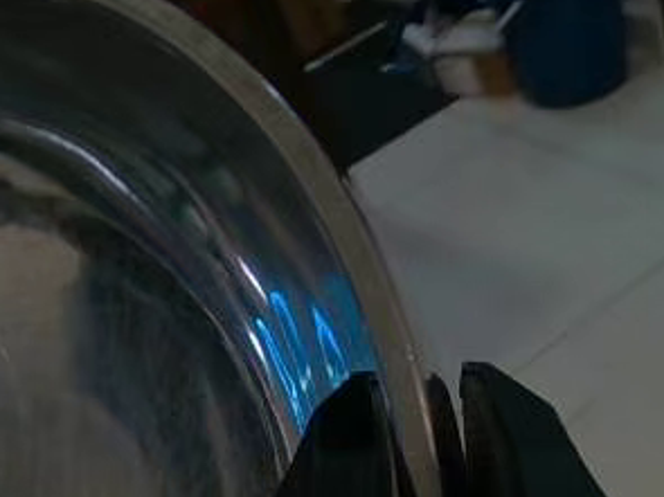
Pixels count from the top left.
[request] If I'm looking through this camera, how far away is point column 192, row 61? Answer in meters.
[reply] approx. 0.107m
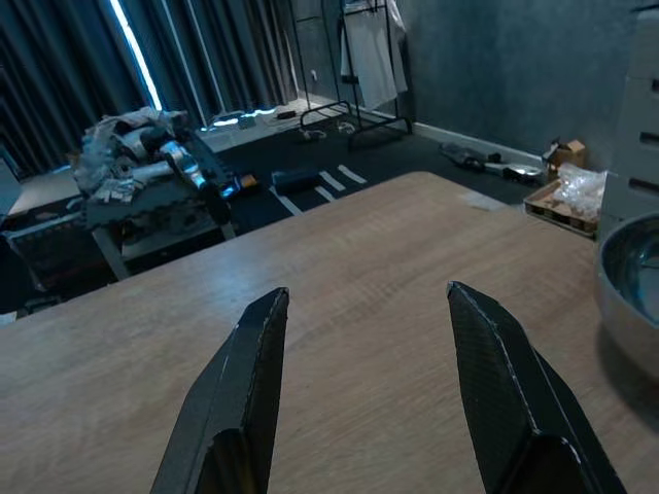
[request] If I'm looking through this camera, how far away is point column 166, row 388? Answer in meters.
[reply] approx. 0.313m
